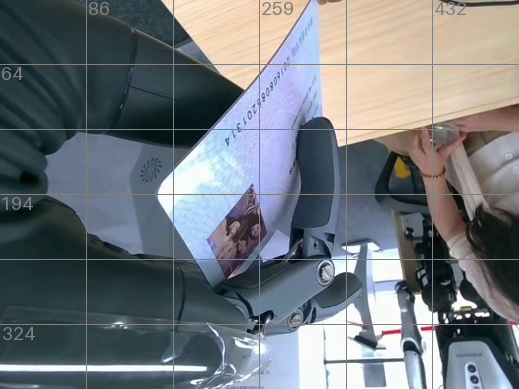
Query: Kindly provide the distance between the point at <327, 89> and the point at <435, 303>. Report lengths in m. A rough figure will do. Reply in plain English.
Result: Just about 1.49 meters.
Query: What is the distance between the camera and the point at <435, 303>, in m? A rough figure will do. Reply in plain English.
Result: 1.59 meters from the camera.
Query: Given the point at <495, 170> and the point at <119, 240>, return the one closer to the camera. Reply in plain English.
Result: The point at <495, 170>, it seems.
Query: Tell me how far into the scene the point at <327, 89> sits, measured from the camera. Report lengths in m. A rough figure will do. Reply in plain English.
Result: The camera is 0.50 meters from the point at <327, 89>.
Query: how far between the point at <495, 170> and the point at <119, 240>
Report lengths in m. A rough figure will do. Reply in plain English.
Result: ~3.28 meters
